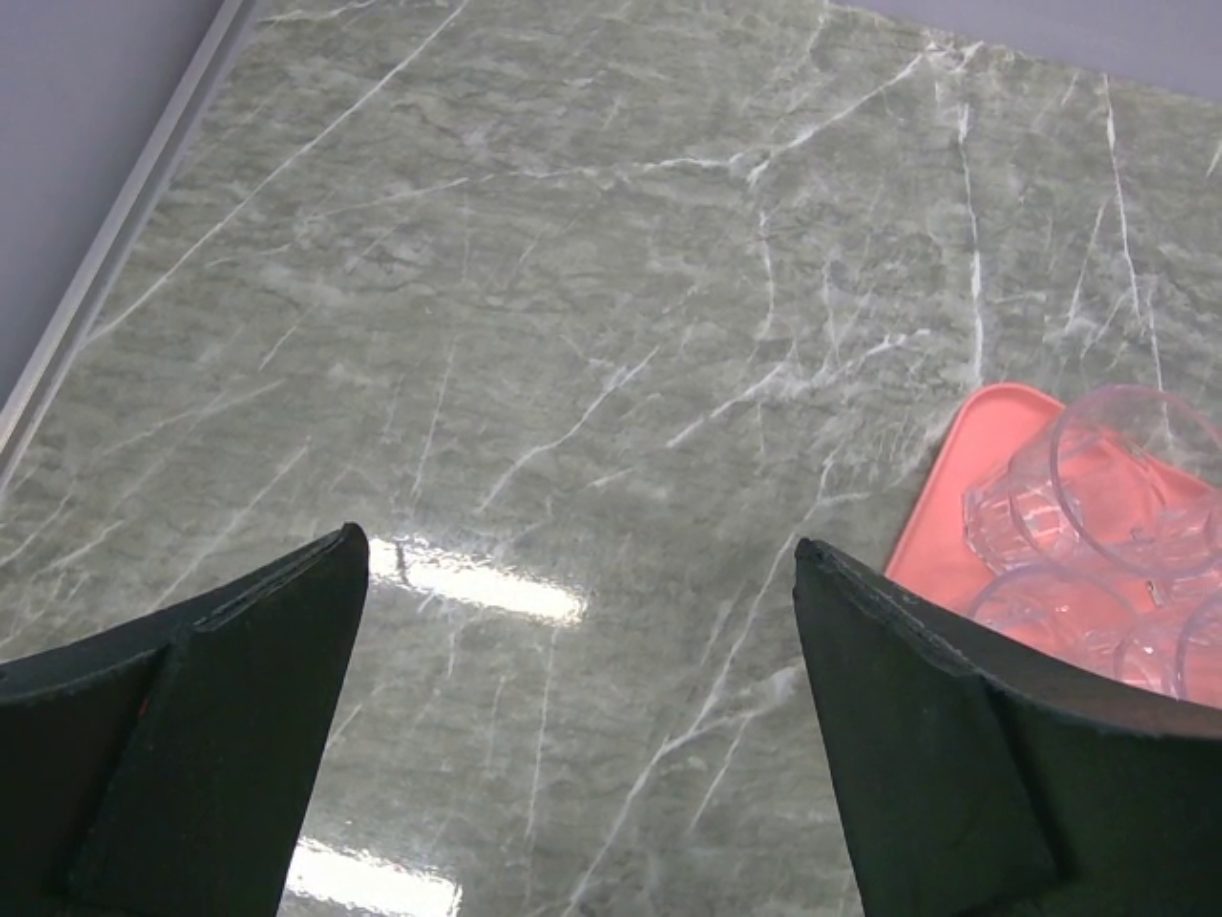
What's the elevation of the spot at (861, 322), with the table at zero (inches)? It's 0.0in up.
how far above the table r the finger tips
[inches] The tips are 8.7in up.
